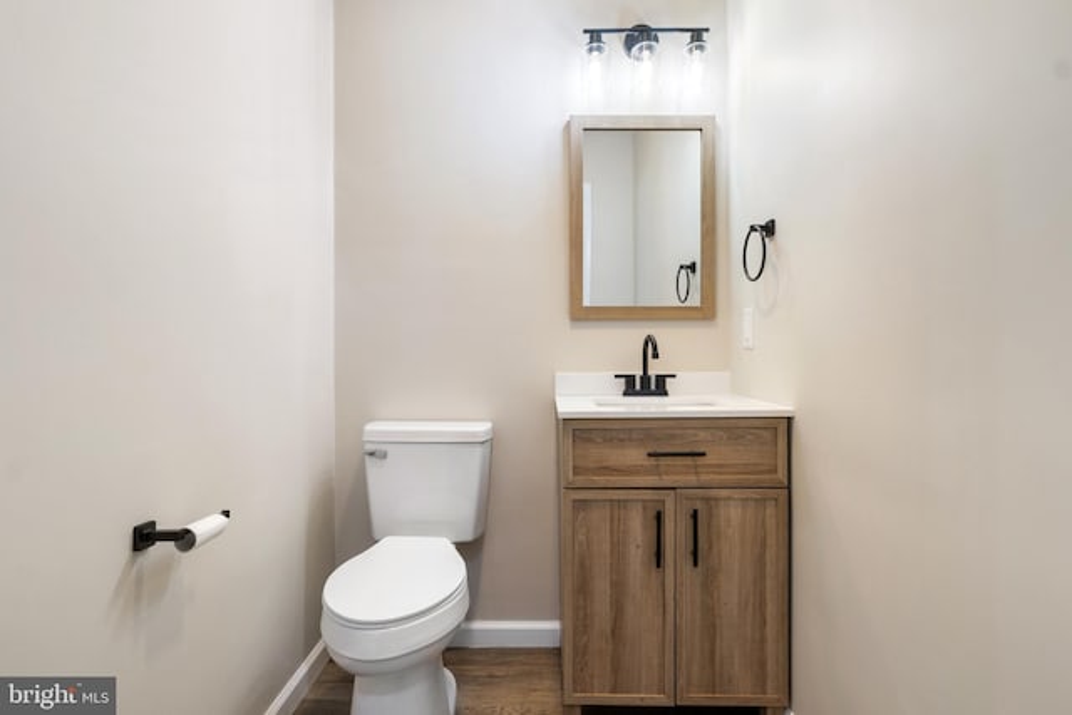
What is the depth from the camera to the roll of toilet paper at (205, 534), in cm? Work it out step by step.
Opposite edges: (174, 546), (229, 517)
Actual size across the view ~ 12.3 cm
Apparent size = sqrt((229 - 174)**2 + (546 - 517)**2) = 62 px
Focal length ~ 510 px
Depth = focal length * actual size / apparent size = 510 * 12.3 / 62 = 101.2 cm
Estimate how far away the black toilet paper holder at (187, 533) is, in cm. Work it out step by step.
Opposite edges: (131, 540), (227, 526)
Actual size across the view ~ 18.6 cm
Apparent size = sqrt((227 - 131)**2 + (540 - 526)**2) = 97 px
Depth = focal length * actual size / apparent size = 510 * 18.6 / 97 = 97.8 cm
